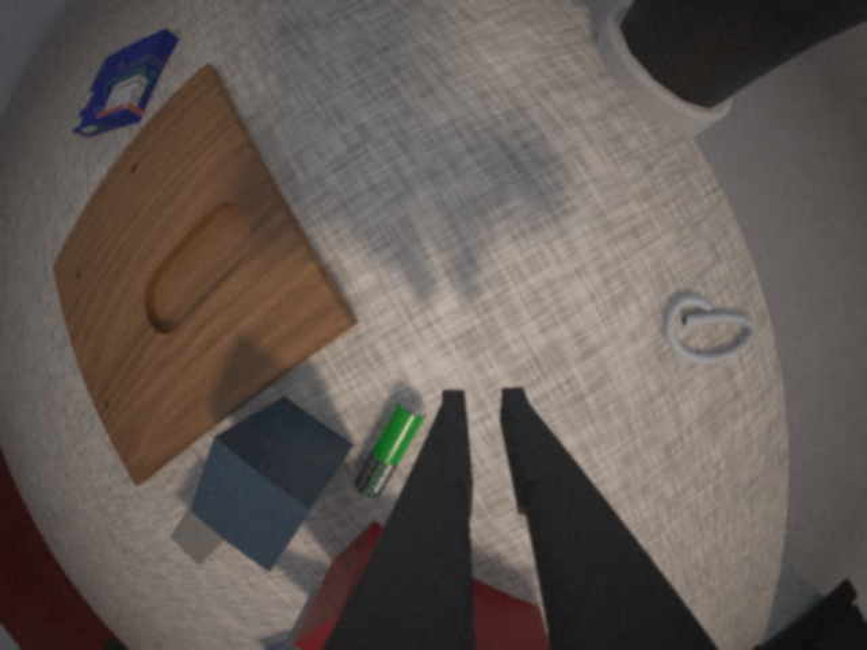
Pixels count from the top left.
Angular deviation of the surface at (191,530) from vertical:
90 degrees
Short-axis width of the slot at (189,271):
4 centimeters
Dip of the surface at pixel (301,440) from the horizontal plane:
90 degrees
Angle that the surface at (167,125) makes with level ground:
0 degrees
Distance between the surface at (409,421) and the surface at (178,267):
15 centimeters
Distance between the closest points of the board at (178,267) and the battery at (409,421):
4 centimeters
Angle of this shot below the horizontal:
85 degrees
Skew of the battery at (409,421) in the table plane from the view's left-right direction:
62 degrees
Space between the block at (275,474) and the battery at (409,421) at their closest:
1 centimeter
